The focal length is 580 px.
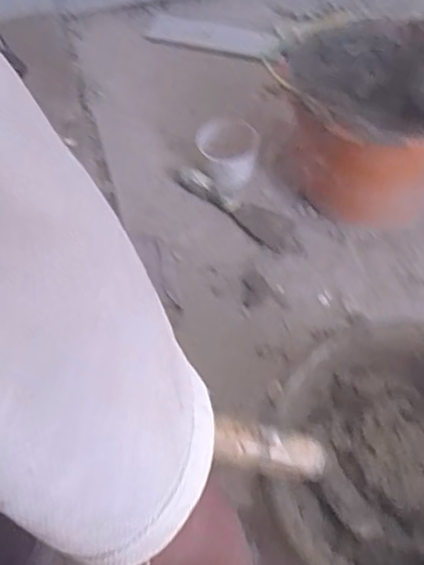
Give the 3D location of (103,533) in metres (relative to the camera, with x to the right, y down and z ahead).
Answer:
(-0.045, 0.104, 0.238)

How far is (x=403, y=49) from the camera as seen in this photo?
77.3 cm

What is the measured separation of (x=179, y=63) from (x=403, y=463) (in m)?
0.843

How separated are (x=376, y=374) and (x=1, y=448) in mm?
449

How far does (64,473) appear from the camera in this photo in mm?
204

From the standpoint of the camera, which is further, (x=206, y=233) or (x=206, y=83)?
(x=206, y=83)

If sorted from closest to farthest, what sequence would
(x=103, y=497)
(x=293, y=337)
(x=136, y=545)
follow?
(x=103, y=497) → (x=136, y=545) → (x=293, y=337)

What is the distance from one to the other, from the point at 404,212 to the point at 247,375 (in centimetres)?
31.0

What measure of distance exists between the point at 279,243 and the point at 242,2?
2.056ft

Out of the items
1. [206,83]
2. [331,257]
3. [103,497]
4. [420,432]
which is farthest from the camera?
[206,83]

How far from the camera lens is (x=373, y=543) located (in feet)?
1.627

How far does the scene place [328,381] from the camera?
1.844 ft

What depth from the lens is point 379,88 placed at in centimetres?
80.3

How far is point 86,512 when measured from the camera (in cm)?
22.2

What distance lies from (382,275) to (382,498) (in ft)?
1.151

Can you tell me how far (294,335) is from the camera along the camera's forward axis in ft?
2.350

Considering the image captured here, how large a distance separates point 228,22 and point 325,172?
0.517m

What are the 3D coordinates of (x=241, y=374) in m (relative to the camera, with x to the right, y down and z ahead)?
(0.036, 0.113, 0.713)

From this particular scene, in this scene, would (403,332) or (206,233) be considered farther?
(206,233)

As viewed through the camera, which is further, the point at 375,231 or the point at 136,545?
the point at 375,231

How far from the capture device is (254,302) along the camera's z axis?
752 mm

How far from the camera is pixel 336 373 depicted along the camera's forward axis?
1.859 feet

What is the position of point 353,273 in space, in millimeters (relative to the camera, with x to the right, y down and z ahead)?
(189, -12, 767)
